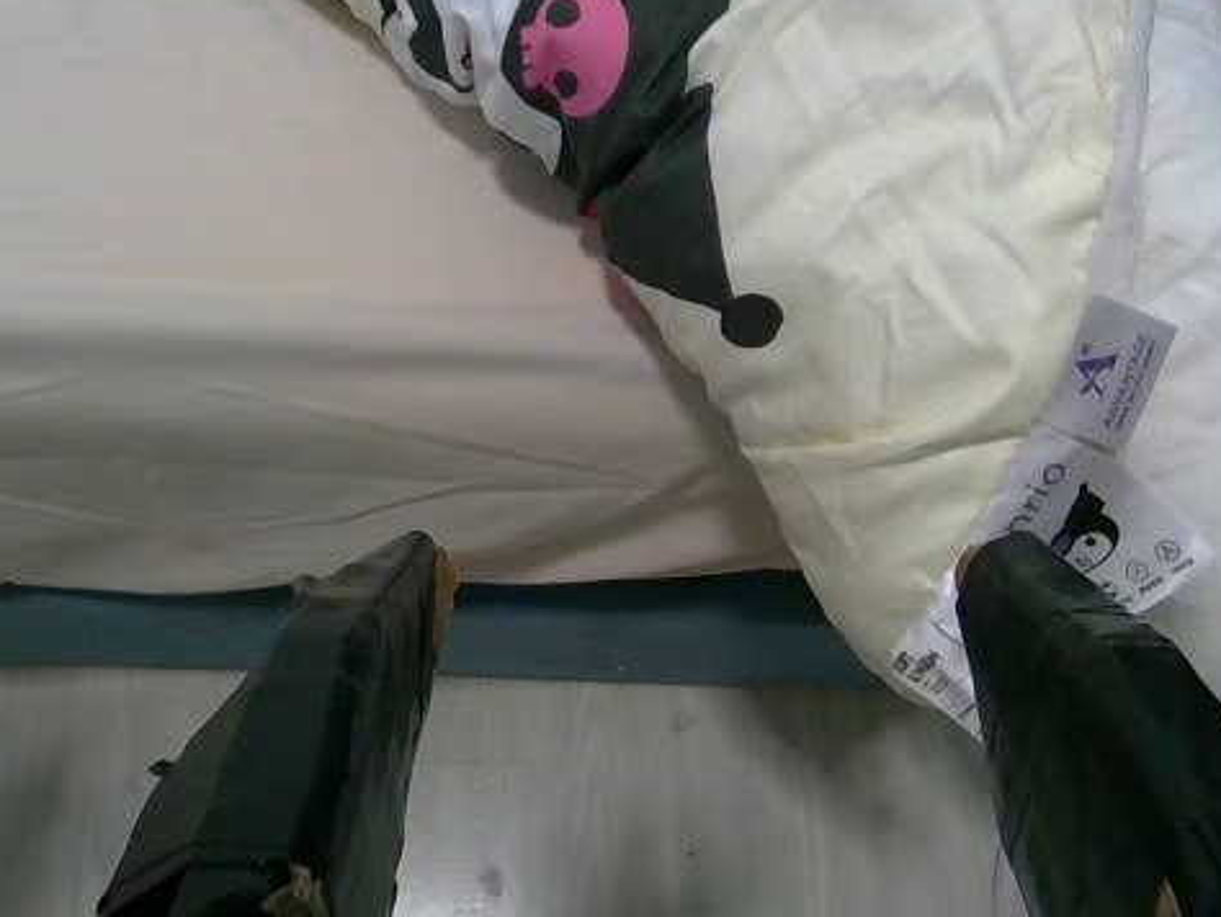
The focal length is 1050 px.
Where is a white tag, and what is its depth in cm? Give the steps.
Pixel: (1121, 349)
Endpoints: (1081, 439), (1136, 309)
Span in pixels = √((1136 - 1081)² + (439 - 309)²) = 141 px
True span ≈ 3.9 cm
Distance from the camera = focal length · true span / span in pixels = 1050 · 3.9 / 141 = 29.0 cm
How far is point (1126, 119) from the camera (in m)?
0.281
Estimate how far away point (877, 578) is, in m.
0.323
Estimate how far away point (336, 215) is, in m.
0.375
